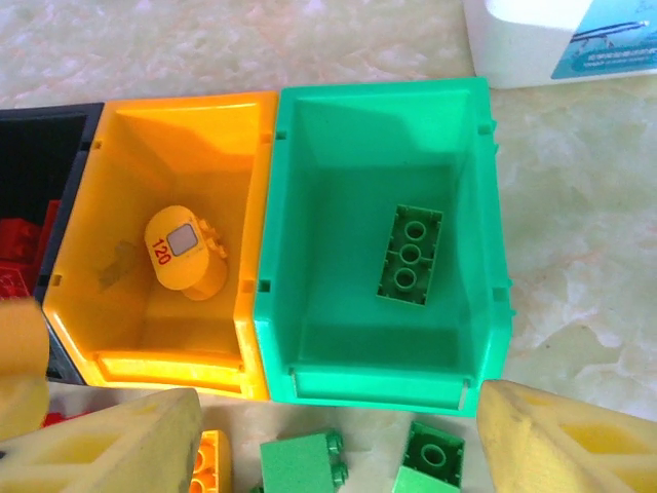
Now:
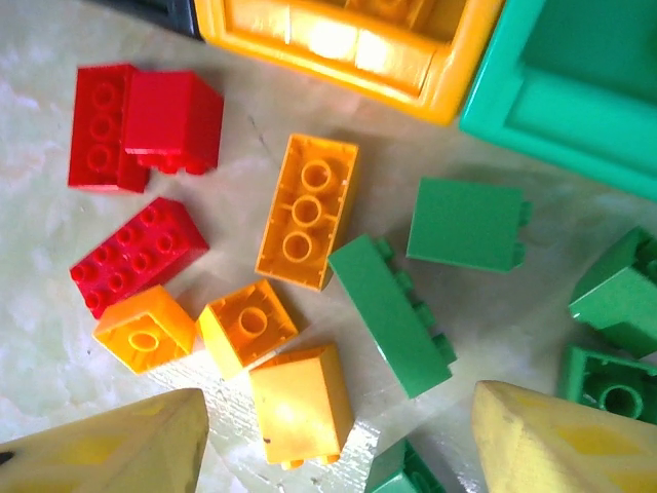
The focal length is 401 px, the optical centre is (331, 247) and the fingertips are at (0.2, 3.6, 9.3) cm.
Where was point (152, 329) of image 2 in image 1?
out of view
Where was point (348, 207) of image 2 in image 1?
[225, 472]
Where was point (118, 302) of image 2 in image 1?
out of view
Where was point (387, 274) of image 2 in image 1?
out of view
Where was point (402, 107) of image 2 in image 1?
[236, 398]
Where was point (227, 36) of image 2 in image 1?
[108, 382]
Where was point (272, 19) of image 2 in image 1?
[135, 368]
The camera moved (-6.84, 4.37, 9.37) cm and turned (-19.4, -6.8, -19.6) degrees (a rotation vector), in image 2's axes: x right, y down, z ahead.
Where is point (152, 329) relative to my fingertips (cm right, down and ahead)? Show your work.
Match in image 1: out of view, so can't triangulate
Depth by eye ≈ 18.5 cm
Right of the camera = (x - centre x) * depth / focal length = (152 - 331) * 18.5 / 401 = -8.3 cm
Down from the camera = (y - centre y) * depth / focal length = (329 - 247) * 18.5 / 401 = 3.8 cm
From the fingertips = (right, down, depth) - fingertips = (-8.3, 3.8, 18.5) - (0.2, 3.6, 9.3) = (-8.5, 0.2, 9.2) cm
Is that point where the fingertips would close? no
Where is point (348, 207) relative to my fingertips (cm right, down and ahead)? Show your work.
Match in image 1: (225, 472)
Lens distortion: small
Without the rotation = (225, 472) rotated by (19.4, 6.8, 19.6) degrees = (244, 282)
Parallax in x = 244 - 348 = -104 px
Pixels from centre = 244 - 331 = -87 px
Depth = (focal length * move right - pixels from centre * move ahead) / parallax = (401 * (-6.84) - (-87) * 9.37) / (-104) = (-2742.84 - (-815.19)) / (-104) = -1927.65 / (-104) = 18.5 cm
Right of the camera = (x - centre x) * depth / focal length = (348 - 331) * 18.5 / 401 = 0.8 cm
Down from the camera = (y - centre y) * depth / focal length = (207 - 247) * 18.5 / 401 = -1.8 cm
From the fingertips = (right, down, depth) - fingertips = (0.8, -1.8, 18.5) - (0.2, 3.6, 9.3) = (0.6, -5.4, 9.2) cm
Is that point where the fingertips would close? no
